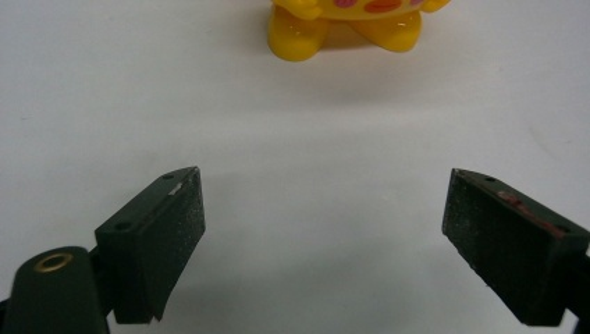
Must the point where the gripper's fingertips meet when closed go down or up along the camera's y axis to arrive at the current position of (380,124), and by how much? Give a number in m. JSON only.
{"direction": "up", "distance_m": 0.028}

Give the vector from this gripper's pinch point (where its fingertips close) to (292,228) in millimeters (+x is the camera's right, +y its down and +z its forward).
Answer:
(-10, 17, 5)

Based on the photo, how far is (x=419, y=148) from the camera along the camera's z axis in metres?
0.14

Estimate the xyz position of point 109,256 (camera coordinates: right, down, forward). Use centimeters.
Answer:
(-3.8, 1.8, 6.2)

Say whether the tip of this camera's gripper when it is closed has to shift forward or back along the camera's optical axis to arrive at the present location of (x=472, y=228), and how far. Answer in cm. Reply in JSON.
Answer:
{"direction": "back", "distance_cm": 3.1}

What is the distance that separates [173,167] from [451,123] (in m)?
0.14

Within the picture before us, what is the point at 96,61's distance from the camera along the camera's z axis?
0.15 m

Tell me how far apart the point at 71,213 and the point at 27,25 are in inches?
4.32

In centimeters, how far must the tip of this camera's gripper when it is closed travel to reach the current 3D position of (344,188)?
1.9

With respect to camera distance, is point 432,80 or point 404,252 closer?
point 404,252

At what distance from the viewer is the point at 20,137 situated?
0.406 ft

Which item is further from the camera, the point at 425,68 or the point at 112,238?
the point at 425,68

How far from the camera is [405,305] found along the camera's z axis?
110mm

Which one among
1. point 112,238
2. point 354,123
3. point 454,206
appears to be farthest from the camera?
point 354,123

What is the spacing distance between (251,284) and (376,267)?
0.156 ft

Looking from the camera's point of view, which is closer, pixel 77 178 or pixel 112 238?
pixel 112 238

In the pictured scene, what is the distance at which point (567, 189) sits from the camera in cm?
14.2

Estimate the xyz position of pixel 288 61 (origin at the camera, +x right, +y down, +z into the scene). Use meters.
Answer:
(-0.003, -0.056, 0.159)

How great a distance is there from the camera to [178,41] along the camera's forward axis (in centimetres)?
15.8

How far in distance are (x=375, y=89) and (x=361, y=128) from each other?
1.07 inches

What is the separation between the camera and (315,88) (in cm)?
15.3

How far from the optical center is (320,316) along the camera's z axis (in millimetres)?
105

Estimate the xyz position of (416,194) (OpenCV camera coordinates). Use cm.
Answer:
(5.3, 1.2, 13.2)

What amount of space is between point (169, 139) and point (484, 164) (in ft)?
0.48

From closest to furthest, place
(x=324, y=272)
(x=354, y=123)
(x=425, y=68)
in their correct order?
(x=324, y=272) < (x=354, y=123) < (x=425, y=68)

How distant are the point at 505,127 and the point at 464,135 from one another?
0.03 m

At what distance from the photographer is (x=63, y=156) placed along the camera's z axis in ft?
0.40
